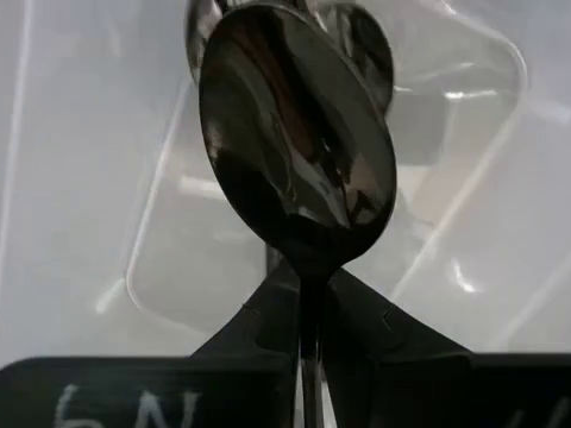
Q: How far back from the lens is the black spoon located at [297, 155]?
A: 0.079 m
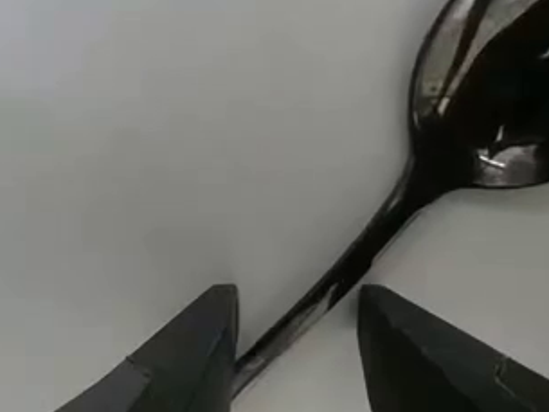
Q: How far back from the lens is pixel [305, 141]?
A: 0.094 m
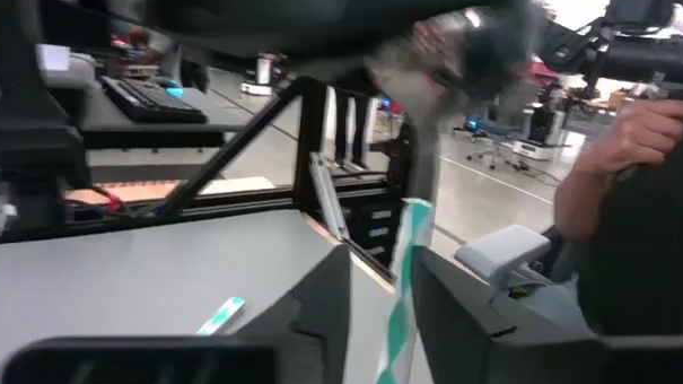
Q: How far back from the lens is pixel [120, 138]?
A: 0.860 m
